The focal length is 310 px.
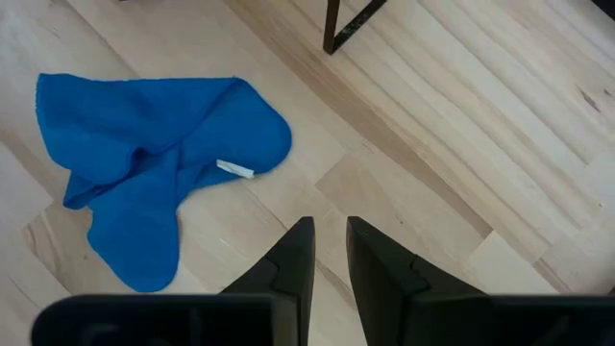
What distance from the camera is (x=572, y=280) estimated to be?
0.963 feet

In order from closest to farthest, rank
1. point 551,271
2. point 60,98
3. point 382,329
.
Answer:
1. point 382,329
2. point 60,98
3. point 551,271

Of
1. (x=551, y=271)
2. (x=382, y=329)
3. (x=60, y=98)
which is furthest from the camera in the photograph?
(x=551, y=271)

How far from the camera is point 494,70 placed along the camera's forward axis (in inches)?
12.29

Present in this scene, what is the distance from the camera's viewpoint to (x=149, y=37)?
308mm

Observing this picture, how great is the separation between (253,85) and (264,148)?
0.065 meters

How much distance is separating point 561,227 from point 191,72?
392mm

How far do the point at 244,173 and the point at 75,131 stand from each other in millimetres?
143

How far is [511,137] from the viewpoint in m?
0.306

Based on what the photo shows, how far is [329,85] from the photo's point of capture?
0.307 meters

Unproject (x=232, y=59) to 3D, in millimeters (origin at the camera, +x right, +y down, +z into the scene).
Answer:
(-72, -115, 307)

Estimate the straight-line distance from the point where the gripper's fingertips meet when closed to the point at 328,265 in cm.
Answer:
19.3

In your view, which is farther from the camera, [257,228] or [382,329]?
[257,228]

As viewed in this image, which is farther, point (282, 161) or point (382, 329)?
point (282, 161)

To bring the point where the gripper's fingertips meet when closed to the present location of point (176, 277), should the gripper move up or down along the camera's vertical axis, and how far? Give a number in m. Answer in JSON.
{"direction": "down", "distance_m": 0.076}

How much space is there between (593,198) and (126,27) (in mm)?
493

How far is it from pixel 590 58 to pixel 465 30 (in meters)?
0.131

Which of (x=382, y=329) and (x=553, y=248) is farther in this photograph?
(x=553, y=248)

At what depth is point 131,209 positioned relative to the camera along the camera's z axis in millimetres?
263

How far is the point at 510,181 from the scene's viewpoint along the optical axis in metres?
0.301

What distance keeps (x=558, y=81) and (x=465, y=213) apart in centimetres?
16.9

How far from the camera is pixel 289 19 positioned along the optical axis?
0.313m

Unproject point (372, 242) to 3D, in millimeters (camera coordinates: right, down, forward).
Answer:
(18, 18, 81)

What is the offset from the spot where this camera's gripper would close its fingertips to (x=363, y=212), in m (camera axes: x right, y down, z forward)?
(0.046, 0.018, 0.186)

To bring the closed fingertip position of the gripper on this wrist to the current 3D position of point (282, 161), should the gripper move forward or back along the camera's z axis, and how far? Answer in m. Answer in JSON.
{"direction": "forward", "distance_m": 0.189}

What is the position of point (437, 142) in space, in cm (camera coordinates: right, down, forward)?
(13.1, -3.1, 30.4)

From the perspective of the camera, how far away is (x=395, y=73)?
0.310m
